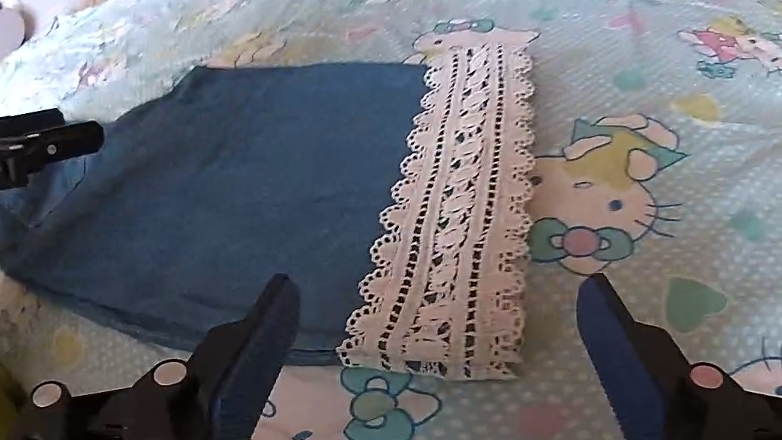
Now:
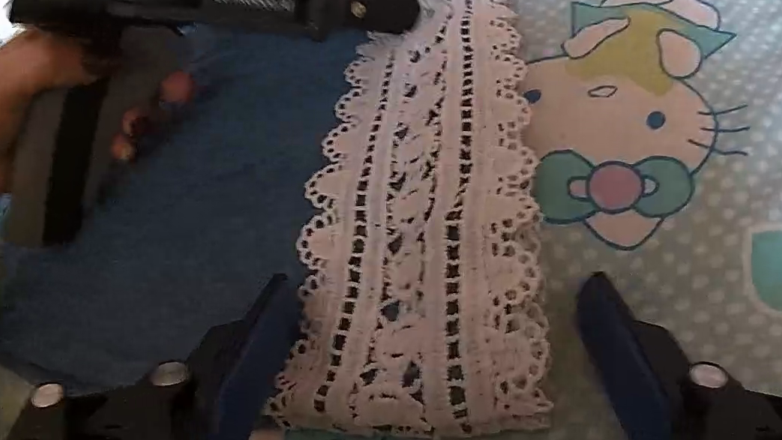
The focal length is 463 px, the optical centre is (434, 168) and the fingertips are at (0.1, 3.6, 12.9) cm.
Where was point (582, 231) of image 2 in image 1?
[556, 267]
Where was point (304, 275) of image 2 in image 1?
[372, 269]
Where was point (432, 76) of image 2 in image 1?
[472, 157]
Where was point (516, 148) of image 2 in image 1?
[520, 213]
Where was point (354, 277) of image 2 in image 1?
[409, 274]
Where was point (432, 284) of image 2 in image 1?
[461, 281]
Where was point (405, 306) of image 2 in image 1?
[440, 295]
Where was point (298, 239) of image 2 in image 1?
[370, 247]
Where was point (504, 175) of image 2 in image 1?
[510, 228]
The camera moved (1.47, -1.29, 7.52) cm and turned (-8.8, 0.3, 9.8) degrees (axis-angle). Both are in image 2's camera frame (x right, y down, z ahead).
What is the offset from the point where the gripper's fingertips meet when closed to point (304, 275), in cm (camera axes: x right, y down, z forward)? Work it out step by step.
In image 1: (372, 269)
Lens distortion: small
With the camera's turn undone = (372, 269) rotated by (8.8, -0.3, -9.8) degrees = (383, 206)
Shift in x = 383 - 304 = 79 px
Pixels from centre = 383 - 434 = -51 px
Depth = (focal length * move right - pixels from centre * move ahead) / shift = (463 * 1.47 - (-51) * 7.52) / 79 = (680.61 - (-383.52)) / 79 = 1064.13 / 79 = 13.5 cm
Right of the camera ≈ -3.9 cm
Down from the camera ≈ 3.3 cm
Offset = (right, down, depth) - fingertips = (-3.9, 3.3, 13.5) - (0.1, 3.6, 12.9) = (-4.0, -0.3, 0.6) cm
Between the fingers? maybe
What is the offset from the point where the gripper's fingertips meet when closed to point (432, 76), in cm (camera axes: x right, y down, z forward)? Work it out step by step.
In image 1: (472, 157)
Lens distortion: small
With the camera's turn undone = (472, 157) rotated by (8.8, -0.3, -9.8) degrees = (462, 79)
Shift in x = 462 - 432 = 30 px
Pixels from centre = 462 - 434 = 28 px
Depth = (focal length * move right - pixels from centre * move ahead) / shift = (463 * 1.47 - 28 * 7.52) / 30 = (680.61 - 210.56) / 30 = 470.05 / 30 = 15.7 cm
Right of the camera = (x - centre x) * depth / focal length = (432 - 434) * 15.7 / 463 = -0.1 cm
Down from the camera = (y - centre y) * depth / focal length = (76 - 168) * 15.7 / 463 = -3.1 cm
Offset = (right, down, depth) - fingertips = (-0.1, -3.1, 15.7) - (0.1, 3.6, 12.9) = (-0.2, -6.7, 2.8) cm
Between the fingers? no
